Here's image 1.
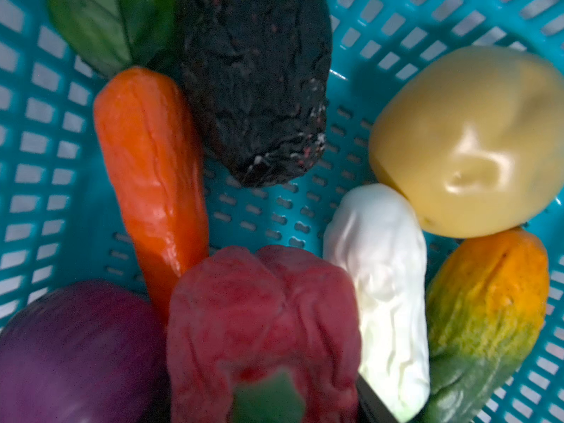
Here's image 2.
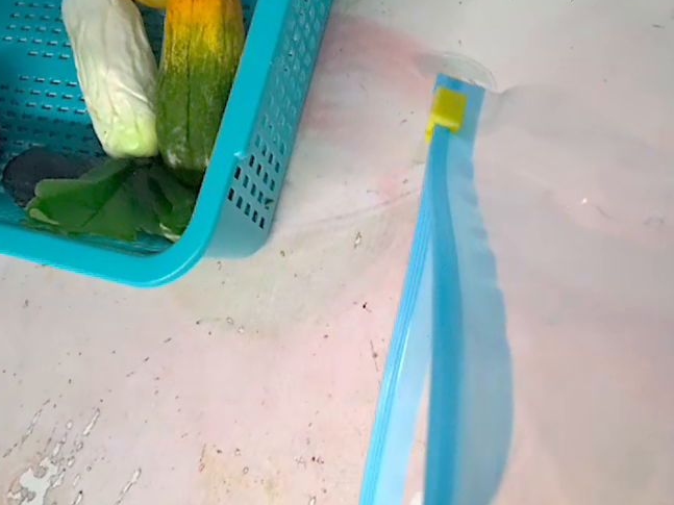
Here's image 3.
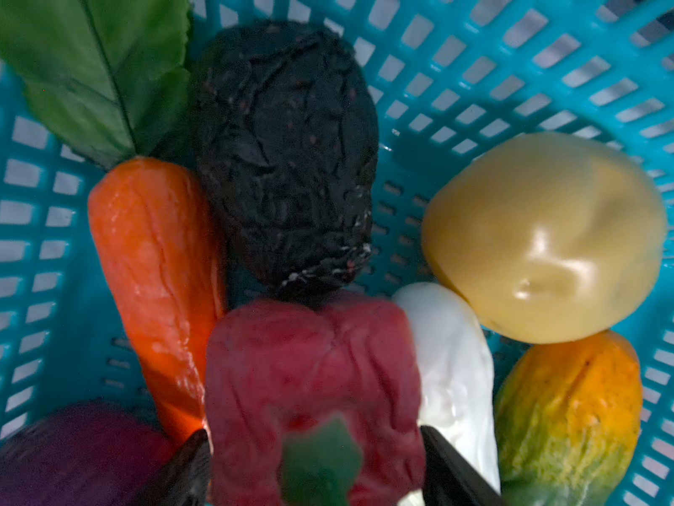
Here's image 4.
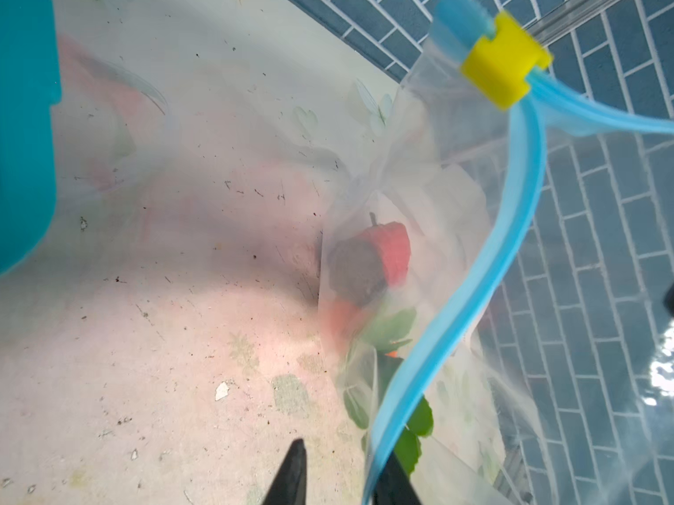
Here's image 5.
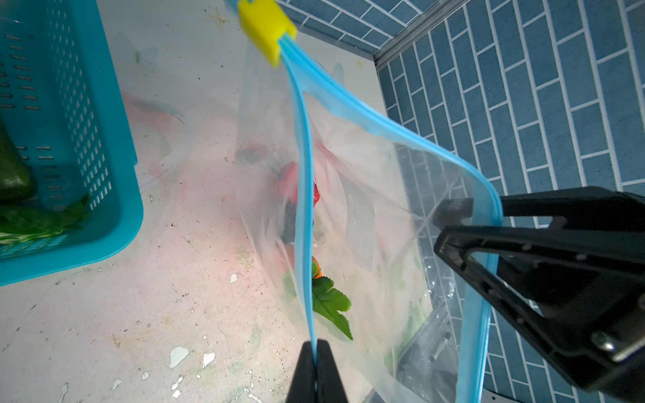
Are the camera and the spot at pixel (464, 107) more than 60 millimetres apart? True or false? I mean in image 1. true
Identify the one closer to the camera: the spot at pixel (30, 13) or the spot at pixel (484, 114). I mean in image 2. the spot at pixel (484, 114)
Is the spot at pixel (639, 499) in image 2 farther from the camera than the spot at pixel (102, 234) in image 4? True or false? true
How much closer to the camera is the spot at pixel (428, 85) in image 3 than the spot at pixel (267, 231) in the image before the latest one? 186 millimetres
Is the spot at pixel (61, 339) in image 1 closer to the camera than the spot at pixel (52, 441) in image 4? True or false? true
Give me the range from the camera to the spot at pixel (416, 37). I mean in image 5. roughly 625 millimetres
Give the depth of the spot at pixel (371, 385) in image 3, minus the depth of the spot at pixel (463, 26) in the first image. -27 millimetres
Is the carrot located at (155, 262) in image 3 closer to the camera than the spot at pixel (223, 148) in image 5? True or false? true
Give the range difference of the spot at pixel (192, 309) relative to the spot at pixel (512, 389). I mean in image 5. roughly -363 millimetres
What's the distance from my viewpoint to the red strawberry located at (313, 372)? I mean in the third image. roughly 66 millimetres
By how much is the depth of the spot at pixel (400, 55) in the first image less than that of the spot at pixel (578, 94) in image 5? 335 millimetres
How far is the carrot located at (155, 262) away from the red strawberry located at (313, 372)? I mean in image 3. roughly 56 millimetres
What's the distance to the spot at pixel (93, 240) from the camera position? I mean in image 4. roughly 188 millimetres
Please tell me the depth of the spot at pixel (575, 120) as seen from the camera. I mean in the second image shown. roughly 370 millimetres
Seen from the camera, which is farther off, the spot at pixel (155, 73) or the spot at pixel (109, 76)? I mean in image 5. the spot at pixel (155, 73)
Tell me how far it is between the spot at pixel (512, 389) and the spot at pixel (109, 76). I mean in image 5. roughly 1026 millimetres
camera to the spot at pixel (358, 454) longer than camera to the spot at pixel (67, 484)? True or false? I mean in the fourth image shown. true
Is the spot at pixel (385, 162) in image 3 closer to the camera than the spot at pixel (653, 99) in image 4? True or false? true
